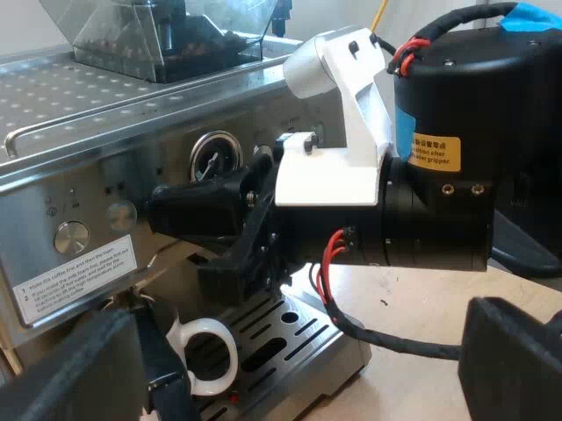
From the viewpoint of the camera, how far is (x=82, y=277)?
30.2 centimetres

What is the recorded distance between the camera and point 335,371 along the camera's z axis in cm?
51.9

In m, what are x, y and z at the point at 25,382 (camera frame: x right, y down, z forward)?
(-0.041, 0.025, 0.084)

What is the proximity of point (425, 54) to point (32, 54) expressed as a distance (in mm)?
371

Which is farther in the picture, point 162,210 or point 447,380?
point 447,380

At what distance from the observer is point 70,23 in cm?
42.9

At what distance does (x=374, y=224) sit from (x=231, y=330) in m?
0.330

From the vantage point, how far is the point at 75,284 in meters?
0.301

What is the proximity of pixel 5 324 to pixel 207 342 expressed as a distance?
0.883 ft

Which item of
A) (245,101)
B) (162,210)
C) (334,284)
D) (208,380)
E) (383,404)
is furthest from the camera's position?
(334,284)

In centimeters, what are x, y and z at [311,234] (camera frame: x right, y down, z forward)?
(1.1, 0.5, 26.3)

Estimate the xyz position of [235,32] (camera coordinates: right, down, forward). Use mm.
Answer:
(-41, -149, 417)

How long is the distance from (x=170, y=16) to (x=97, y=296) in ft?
0.664

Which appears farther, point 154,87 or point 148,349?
point 154,87

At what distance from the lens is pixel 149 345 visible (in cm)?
32.3

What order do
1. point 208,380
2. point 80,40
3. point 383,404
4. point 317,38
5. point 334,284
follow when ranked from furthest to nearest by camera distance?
point 334,284 → point 383,404 → point 208,380 → point 80,40 → point 317,38

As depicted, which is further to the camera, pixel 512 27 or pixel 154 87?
pixel 154 87

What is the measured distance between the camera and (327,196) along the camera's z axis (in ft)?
0.825

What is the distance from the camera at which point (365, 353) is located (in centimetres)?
55.0

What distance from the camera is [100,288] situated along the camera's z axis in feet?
1.029

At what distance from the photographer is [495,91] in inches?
7.73

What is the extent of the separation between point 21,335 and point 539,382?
10.75 inches

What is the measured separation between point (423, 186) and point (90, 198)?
17.5 cm
